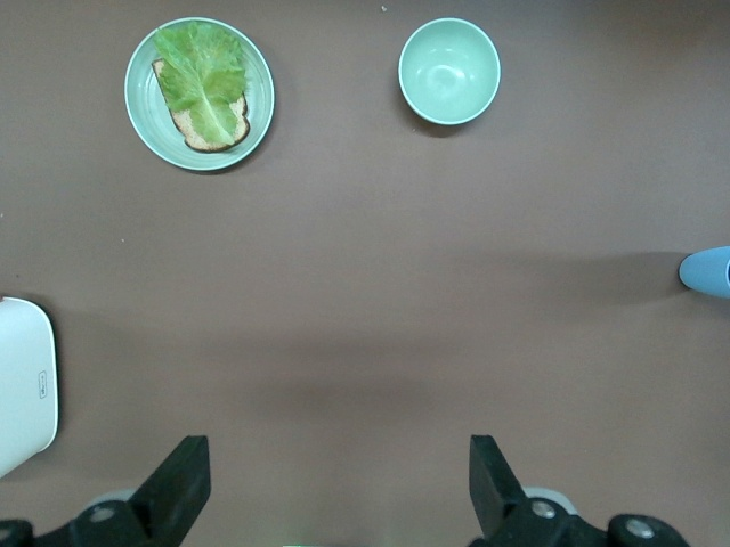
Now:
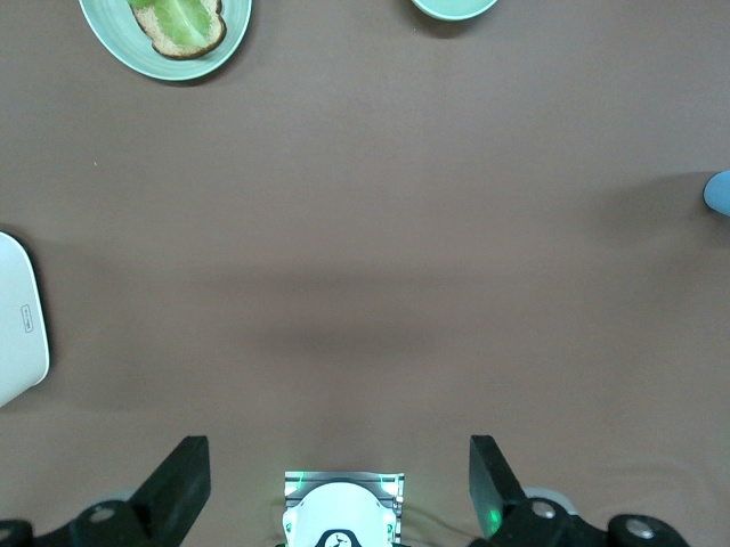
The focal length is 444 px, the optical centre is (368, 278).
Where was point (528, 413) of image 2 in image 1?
[527, 484]
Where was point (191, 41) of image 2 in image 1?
[219, 139]
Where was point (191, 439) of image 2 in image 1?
on the gripper
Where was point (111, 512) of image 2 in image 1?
on the gripper
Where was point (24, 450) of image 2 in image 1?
hidden
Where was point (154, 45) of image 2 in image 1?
[186, 140]
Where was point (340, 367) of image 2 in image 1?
[342, 436]
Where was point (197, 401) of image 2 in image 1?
hidden
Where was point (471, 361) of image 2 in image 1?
[470, 431]
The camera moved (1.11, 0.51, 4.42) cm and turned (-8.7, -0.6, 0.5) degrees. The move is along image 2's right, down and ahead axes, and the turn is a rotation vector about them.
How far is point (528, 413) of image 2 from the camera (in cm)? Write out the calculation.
Same point in image 1: (527, 484)
Lens distortion: small
Without the rotation = (527, 484) rotated by (8.7, 0.6, -0.5) degrees = (525, 406)
Disparity in y = 406 - 413 = -7 px, too small to triangulate
Depth ≈ 70.4 cm
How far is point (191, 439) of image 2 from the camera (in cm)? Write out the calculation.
Same point in image 1: it moves with the camera, so can't triangulate
Depth ≈ 14.6 cm
